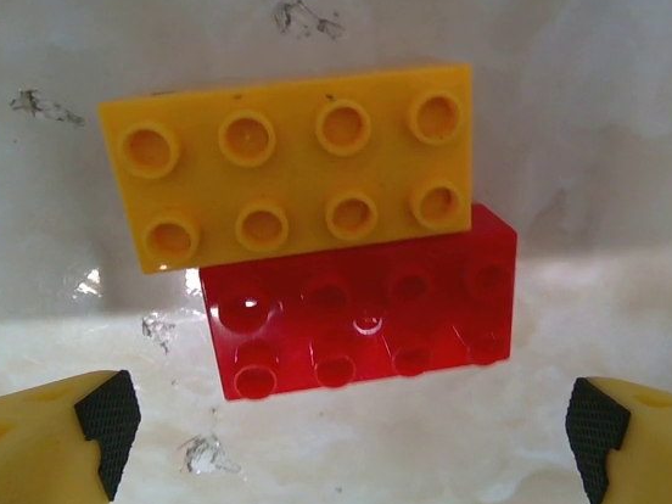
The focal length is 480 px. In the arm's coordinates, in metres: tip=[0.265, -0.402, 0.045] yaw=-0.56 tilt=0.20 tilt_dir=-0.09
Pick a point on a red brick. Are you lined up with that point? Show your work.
Red brick: pixel (364, 317)
Going straight down, the gripper lands at: (346, 375)
Gap right in the picture ≈ 0.004 m
Gap up in the picture ≈ 0.013 m
Picture right, in the arm's axes = (cos(yaw), sin(yaw)) = (cos(-0.56), sin(-0.56)) = (0.847, -0.531)
Picture up, in the arm's axes = (-sin(yaw), cos(yaw)) = (0.531, 0.847)
Move = gap right * picture right + gap up * picture up = 0.004 * (0.847, -0.531) + 0.013 * (0.531, 0.847) = (0.010, 0.009) m
Goal = tip + move = (0.265, -0.402) + (0.010, 0.009) = (0.275, -0.393) m
Length of the move = sqrt(0.010^2 + 0.009^2) = 0.013 m
Lined up (within 0.02 m)? 0.013 < 0.02, so yes
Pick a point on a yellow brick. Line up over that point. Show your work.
Yellow brick: pixel (296, 177)
Going straight down, the gripper lands at: (346, 375)
Gap right in the picture ≈ -0.009 m
Gap up in the picture ≈ 0.043 m
Picture right, in the arm's axes = (cos(yaw), sin(yaw)) = (cos(-0.56), sin(-0.56)) = (0.847, -0.531)
Picture up, in the arm's axes = (-sin(yaw), cos(yaw)) = (0.531, 0.847)
Move = gap right * picture right + gap up * picture up = -0.009 * (0.847, -0.531) + 0.043 * (0.531, 0.847) = (0.015, 0.041) m
Goal = tip + move = (0.265, -0.402) + (0.015, 0.041) = (0.280, -0.361) m
Length of the move = sqrt(0.015^2 + 0.041^2) = 0.044 m
Lined up before moving (within 0.02 m)? 0.044 >= 0.02, so no
